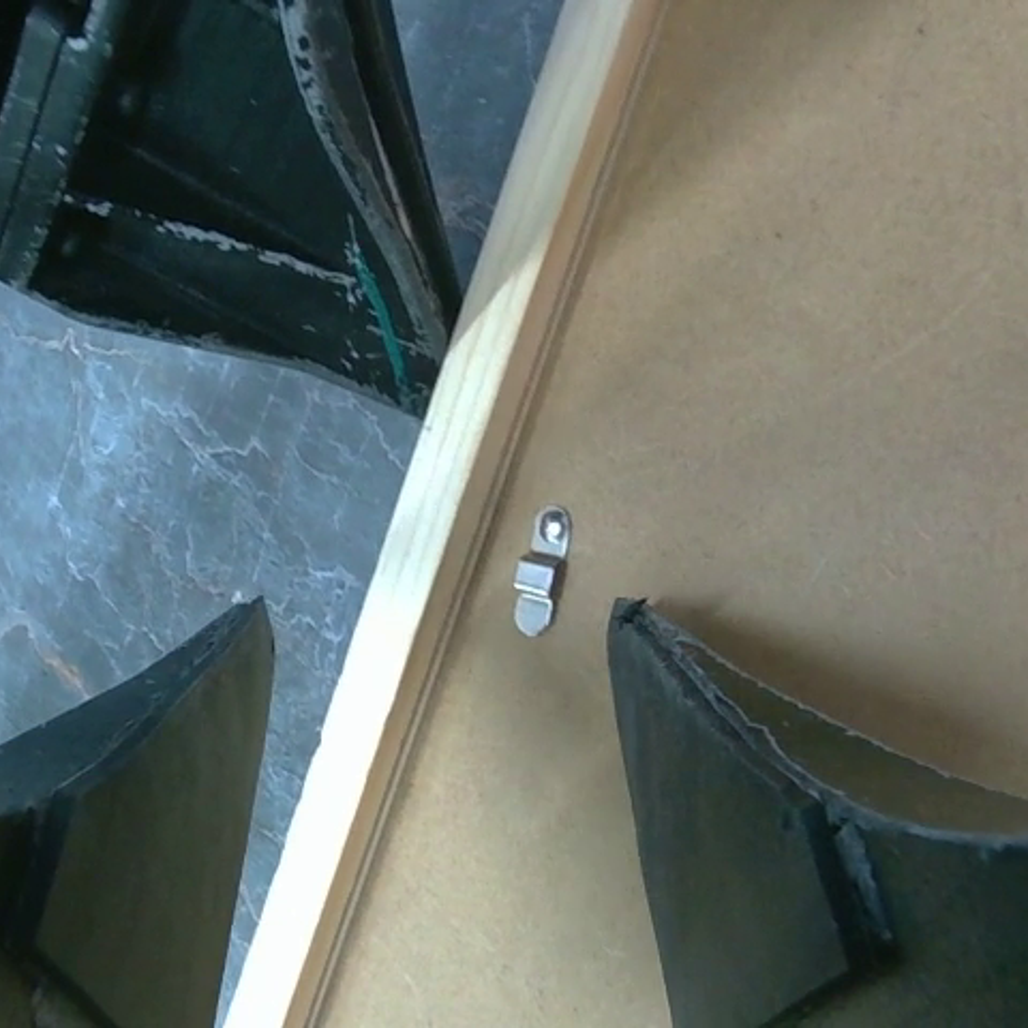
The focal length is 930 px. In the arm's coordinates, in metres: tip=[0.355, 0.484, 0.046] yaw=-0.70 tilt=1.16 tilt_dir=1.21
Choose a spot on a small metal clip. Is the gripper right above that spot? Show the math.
Small metal clip: at (545, 562)
Going straight down, the gripper lands at: (521, 626)
Error right in the image ≈ 0.006 m
Error up in the image ≈ 0.012 m
Image right, in the arm's axes = (cos(yaw), sin(yaw)) = (cos(-0.70), sin(-0.70)) = (0.765, -0.644)
Image up, in the arm's axes = (-sin(yaw), cos(yaw)) = (0.644, 0.765)
Move = error right * image right + error up * image up = 0.006 * (0.765, -0.644) + 0.012 * (0.644, 0.765) = (0.012, 0.005) m
Target = tip + move = (0.355, 0.484) + (0.012, 0.005) = (0.367, 0.489) m
Distance to move = sqrt(0.012^2 + 0.005^2) = 0.013 m
Lined up (within 0.02 m)? 0.013 < 0.02, so yes
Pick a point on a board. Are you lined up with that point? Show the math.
Board: at (943, 418)
Going straight down, the gripper lands at: (521, 626)
Error right in the image ≈ 0.073 m
Error up in the image ≈ 0.027 m
Image right, in the arm's axes = (cos(yaw), sin(yaw)) = (cos(-0.70), sin(-0.70)) = (0.765, -0.644)
Image up, in the arm's axes = (-sin(yaw), cos(yaw)) = (0.644, 0.765)
Move = error right * image right + error up * image up = 0.073 * (0.765, -0.644) + 0.027 * (0.644, 0.765) = (0.073, -0.026) m
Target = tip + move = (0.355, 0.484) + (0.073, -0.026) = (0.428, 0.458) m
Distance to move = sqrt(0.073^2 + (-0.026)^2) = 0.077 m
Lined up (within 0.02 m)? 0.077 >= 0.02, so no
